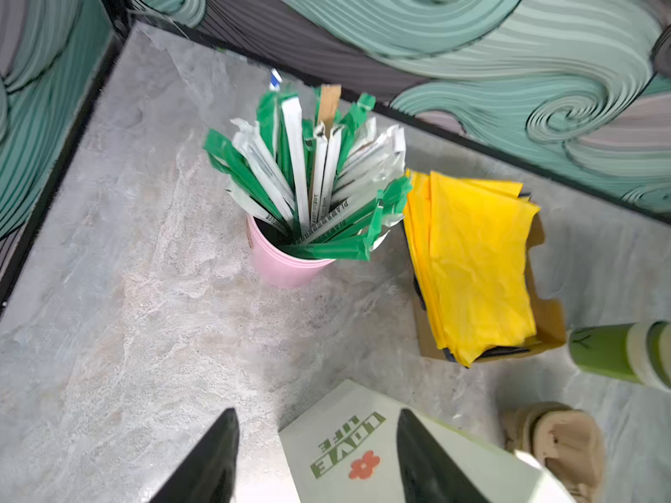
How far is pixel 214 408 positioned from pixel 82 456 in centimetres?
13.7

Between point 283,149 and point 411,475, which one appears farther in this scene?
point 283,149

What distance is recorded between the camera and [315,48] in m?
0.45

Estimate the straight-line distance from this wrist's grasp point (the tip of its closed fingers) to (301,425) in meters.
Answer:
0.27

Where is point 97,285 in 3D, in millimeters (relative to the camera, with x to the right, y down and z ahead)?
(-283, 37, 316)

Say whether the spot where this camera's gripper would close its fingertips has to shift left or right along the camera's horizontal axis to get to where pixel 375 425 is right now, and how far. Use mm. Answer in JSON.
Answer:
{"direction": "right", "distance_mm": 42}

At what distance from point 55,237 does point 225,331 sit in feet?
0.74

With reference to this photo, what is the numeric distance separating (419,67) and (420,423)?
49.8 centimetres

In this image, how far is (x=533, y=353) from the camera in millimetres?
412

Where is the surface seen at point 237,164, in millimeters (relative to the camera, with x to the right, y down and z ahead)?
(-69, -57, 194)

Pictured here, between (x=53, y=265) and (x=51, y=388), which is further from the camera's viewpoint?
(x=53, y=265)

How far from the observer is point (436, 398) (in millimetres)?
411

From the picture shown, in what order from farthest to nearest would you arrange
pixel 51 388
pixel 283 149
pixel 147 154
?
pixel 147 154 > pixel 51 388 > pixel 283 149

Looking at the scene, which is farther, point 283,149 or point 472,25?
point 472,25

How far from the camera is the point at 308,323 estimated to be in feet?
1.25

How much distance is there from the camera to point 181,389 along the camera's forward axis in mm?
319

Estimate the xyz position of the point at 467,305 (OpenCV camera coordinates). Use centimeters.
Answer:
(16.8, 6.6, 37.4)

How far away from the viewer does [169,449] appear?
11.92 inches

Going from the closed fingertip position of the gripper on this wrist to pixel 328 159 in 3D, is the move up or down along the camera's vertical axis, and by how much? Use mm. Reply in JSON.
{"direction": "up", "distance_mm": 122}

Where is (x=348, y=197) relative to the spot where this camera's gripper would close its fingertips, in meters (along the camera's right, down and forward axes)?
(0.018, -0.098, 0.162)

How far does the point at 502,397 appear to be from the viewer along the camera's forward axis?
44.3cm

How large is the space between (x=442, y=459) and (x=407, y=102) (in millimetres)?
541

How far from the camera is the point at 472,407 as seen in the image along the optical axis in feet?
1.39

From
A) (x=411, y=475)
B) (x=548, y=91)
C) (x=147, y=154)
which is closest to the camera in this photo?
(x=411, y=475)

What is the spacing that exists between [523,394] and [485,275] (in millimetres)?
198

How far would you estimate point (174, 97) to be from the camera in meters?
0.39

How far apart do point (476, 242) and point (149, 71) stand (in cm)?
51.7
